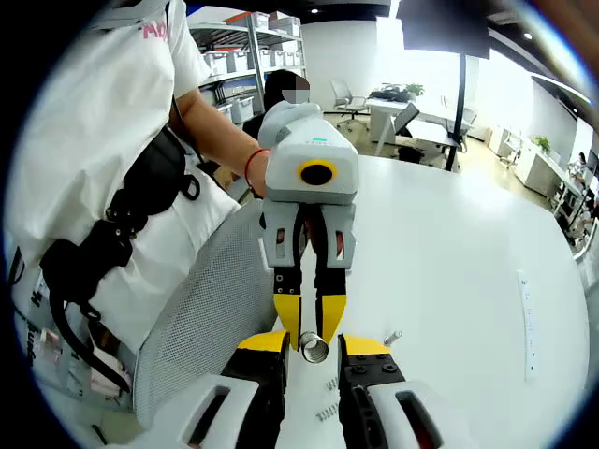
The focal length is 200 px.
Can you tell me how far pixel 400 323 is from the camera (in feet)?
0.98

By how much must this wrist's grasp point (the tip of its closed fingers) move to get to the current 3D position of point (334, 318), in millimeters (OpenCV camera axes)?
(16, -1, 21)

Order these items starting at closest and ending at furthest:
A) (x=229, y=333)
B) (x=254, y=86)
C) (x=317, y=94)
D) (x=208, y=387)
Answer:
(x=208, y=387), (x=229, y=333), (x=254, y=86), (x=317, y=94)

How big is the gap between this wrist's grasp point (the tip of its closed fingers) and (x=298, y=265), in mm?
56

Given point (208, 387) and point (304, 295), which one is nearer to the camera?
point (208, 387)

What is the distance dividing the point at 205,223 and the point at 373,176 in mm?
530

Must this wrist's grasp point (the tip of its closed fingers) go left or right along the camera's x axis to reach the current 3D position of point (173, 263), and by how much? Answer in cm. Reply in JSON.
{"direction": "left", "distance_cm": 15.7}

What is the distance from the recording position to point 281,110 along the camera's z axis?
0.13 meters

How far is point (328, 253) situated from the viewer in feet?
0.54

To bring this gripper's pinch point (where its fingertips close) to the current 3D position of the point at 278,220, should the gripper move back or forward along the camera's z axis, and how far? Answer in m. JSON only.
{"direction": "forward", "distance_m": 0.043}

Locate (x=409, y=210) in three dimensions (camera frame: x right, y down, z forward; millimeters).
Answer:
(270, -81, 480)

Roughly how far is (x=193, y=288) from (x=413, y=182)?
65.0 cm

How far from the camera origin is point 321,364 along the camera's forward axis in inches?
10.73

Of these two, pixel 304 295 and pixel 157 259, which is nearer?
pixel 157 259

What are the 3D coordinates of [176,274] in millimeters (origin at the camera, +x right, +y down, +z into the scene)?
(-156, 40, 194)

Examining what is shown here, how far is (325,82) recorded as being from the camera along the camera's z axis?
3.12 meters

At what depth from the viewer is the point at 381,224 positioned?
0.46m

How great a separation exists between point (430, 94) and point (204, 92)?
375.7 centimetres

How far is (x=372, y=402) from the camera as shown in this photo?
0.149ft

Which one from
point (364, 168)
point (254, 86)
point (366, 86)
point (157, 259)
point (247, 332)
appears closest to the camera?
point (157, 259)

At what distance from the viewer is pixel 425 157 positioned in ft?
6.48

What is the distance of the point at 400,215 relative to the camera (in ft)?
1.54

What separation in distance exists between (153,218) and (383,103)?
2320 millimetres

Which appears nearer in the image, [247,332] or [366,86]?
[247,332]

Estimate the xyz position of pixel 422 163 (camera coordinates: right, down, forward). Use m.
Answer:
(1.268, -0.859, 1.833)

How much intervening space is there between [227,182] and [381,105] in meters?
1.72

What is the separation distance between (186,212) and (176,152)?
0.08m
